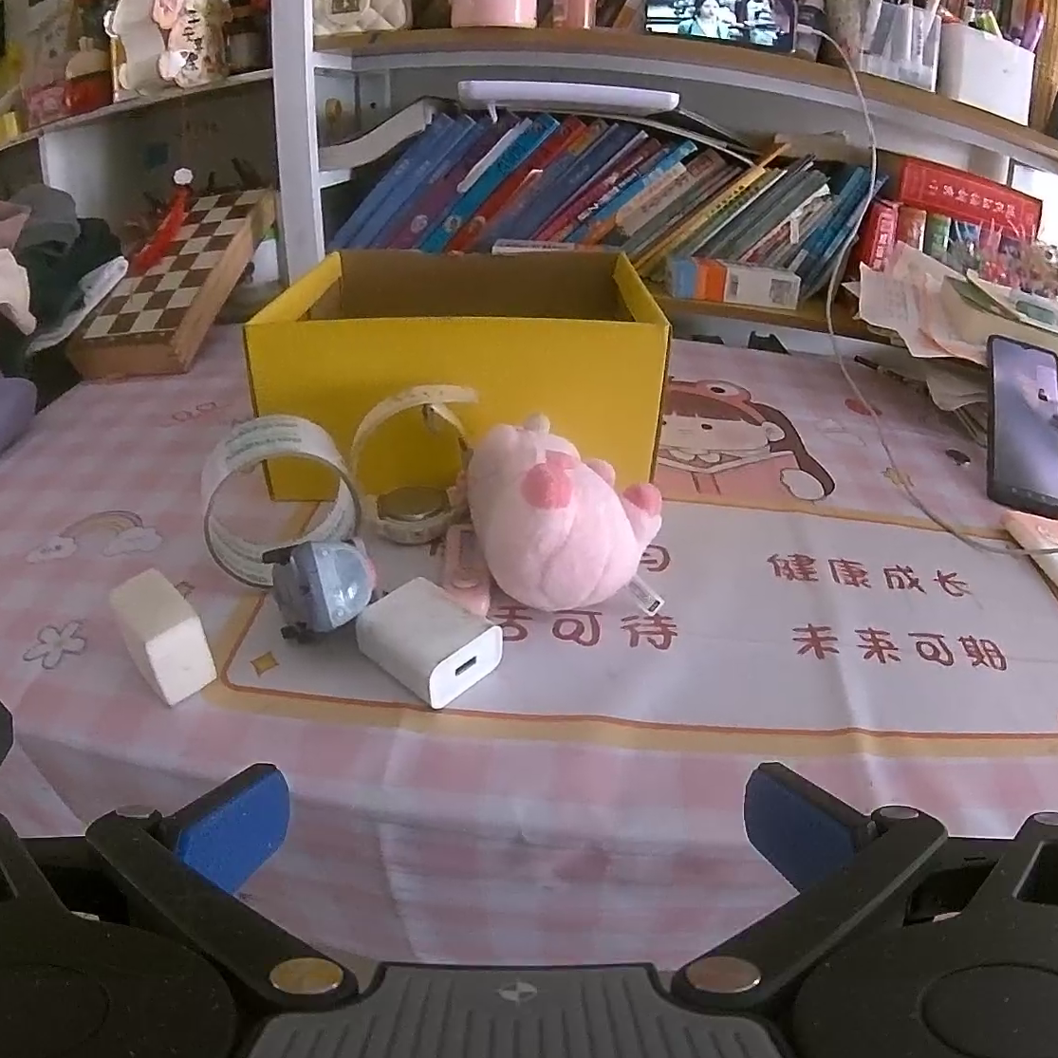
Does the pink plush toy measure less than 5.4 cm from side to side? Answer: No
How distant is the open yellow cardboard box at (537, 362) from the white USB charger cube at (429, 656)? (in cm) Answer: 17.9 cm
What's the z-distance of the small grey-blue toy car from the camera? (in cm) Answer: 29.6 cm
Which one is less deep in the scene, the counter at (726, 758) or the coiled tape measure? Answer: The counter
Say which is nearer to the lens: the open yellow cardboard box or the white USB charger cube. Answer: The white USB charger cube
